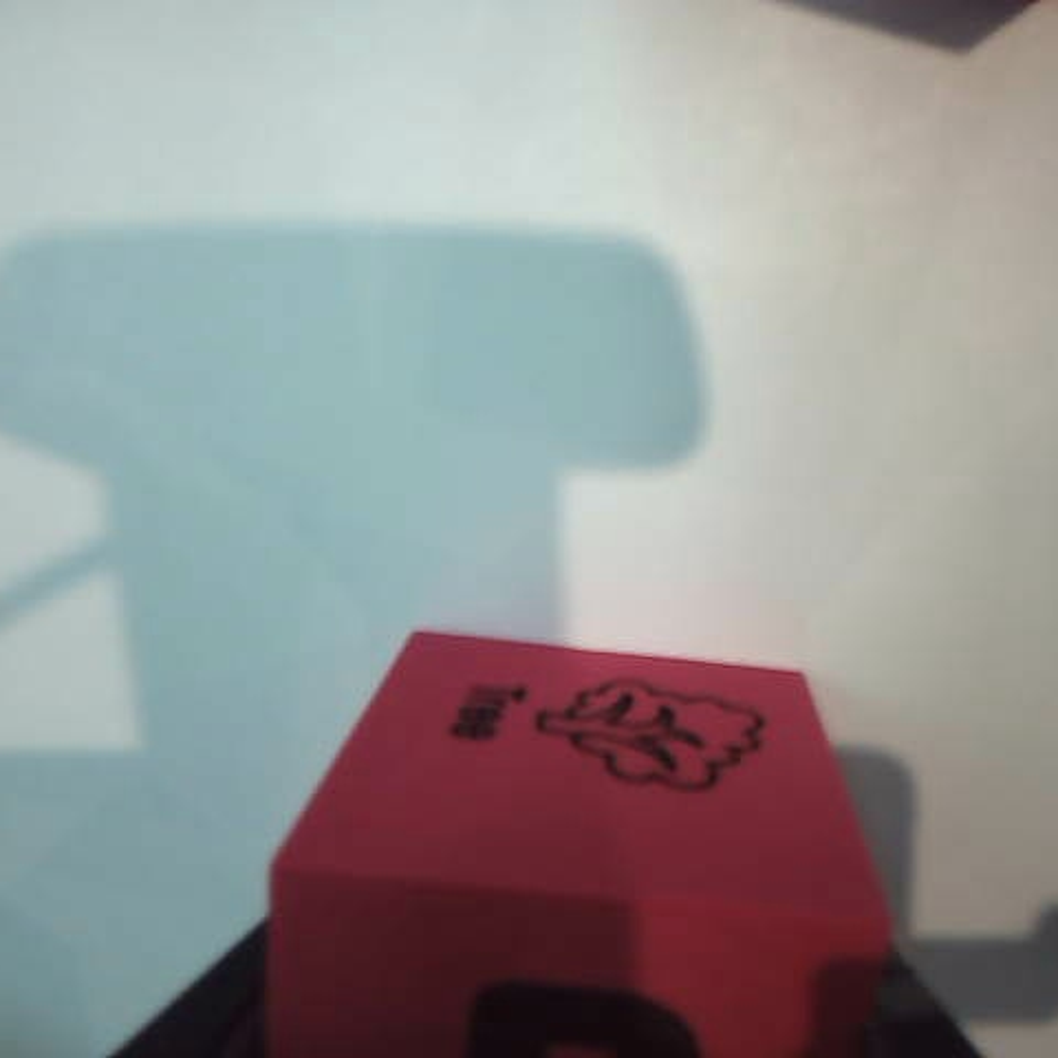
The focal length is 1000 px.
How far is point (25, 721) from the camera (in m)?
0.131
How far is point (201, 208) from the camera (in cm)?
11.3
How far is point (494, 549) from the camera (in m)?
0.126
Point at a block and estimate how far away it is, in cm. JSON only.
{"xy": [556, 849], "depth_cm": 8.6}
